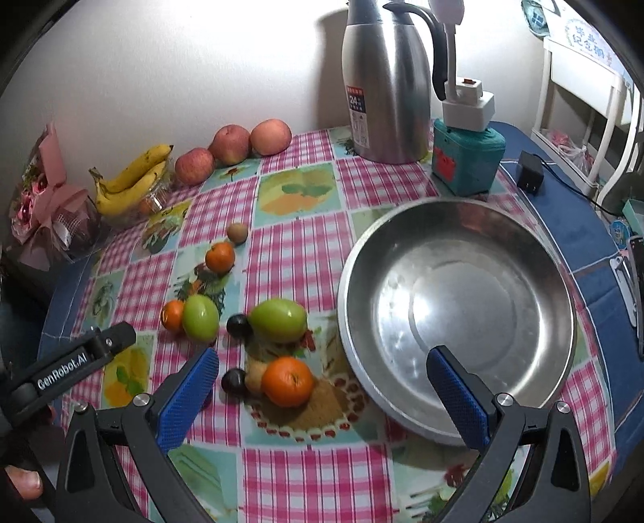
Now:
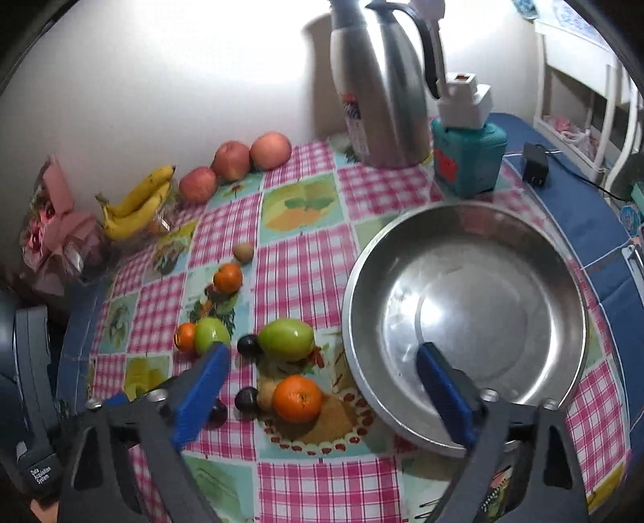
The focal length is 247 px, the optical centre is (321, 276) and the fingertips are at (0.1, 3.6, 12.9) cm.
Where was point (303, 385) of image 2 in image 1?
[294, 368]
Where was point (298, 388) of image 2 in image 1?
[289, 371]
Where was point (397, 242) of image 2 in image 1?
[393, 232]
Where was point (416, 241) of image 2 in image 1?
[412, 233]
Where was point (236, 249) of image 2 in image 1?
[229, 229]
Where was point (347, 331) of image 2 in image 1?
[342, 316]
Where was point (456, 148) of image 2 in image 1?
[456, 148]
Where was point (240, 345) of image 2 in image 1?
[230, 324]
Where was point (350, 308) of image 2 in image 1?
[346, 294]
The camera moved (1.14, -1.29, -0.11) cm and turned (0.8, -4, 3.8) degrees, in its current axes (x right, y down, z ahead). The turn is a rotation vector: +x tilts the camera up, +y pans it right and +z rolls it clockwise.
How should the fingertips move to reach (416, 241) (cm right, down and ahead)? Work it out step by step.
In image 1: (412, 233)
Lens distortion: small
Without the rotation = (412, 233) rotated by (-0.8, 4, -3.8) degrees = (429, 229)
Disparity in x = 429 - 416 = 13 px
Pixels from centre = 429 - 321 = 108 px
Depth = (focal length * move right - pixels from centre * move ahead) / disparity = (247 * 1.14 - 108 * (-0.11)) / 13 = (281.58 - (-11.88)) / 13 = 293.46 / 13 = 22.6 cm
Right of the camera ≈ 9.3 cm
Down from the camera ≈ -3.4 cm
Offset = (right, down, depth) - fingertips = (9.3, -3.4, 22.6) - (0.1, 3.6, 12.9) = (9.2, -7.0, 9.7) cm
Between the fingers? no
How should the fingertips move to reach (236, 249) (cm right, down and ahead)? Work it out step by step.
In image 1: (229, 229)
Lens distortion: too large to triangulate
Estimated depth ≈ 29.2 cm
Right of the camera ≈ -10.5 cm
Down from the camera ≈ -3.4 cm
Offset = (right, down, depth) - fingertips = (-10.5, -3.4, 29.2) - (0.1, 3.6, 12.9) = (-10.6, -7.0, 16.3) cm
Between the fingers? no
